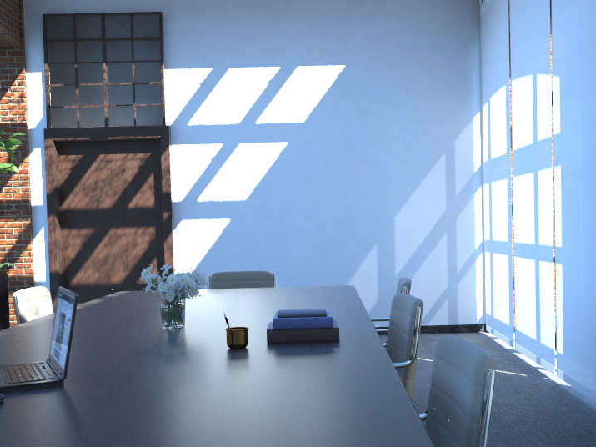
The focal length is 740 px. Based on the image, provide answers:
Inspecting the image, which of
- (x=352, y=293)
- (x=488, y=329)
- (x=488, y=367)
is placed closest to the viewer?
(x=488, y=367)

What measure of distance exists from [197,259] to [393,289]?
89.2 inches

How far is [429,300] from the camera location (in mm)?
8389

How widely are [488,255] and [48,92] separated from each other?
17.2 ft

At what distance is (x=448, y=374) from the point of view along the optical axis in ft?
7.32

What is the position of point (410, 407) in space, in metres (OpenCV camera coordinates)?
(0.29, 0.47, 1.87)

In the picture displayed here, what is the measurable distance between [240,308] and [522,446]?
178cm

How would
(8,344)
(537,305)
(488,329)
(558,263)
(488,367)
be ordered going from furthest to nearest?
(488,329)
(537,305)
(558,263)
(8,344)
(488,367)

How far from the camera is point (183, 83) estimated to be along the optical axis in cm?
849

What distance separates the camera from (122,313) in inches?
165

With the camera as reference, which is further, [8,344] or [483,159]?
[483,159]

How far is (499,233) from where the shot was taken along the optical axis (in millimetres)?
7545

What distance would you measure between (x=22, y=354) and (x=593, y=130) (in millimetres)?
3799

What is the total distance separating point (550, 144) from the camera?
19.0ft

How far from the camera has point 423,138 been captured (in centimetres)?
840

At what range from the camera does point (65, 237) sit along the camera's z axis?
8.59 meters

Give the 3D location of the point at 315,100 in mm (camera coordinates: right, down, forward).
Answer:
(202, -1393, 8438)

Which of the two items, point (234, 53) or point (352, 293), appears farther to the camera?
point (234, 53)

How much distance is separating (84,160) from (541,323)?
5343mm

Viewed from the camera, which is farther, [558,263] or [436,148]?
[436,148]

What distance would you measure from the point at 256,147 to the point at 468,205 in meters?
2.51

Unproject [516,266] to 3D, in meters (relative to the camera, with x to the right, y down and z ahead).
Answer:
(2.07, 0.41, 6.90)

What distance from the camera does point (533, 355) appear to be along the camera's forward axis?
6.39 meters
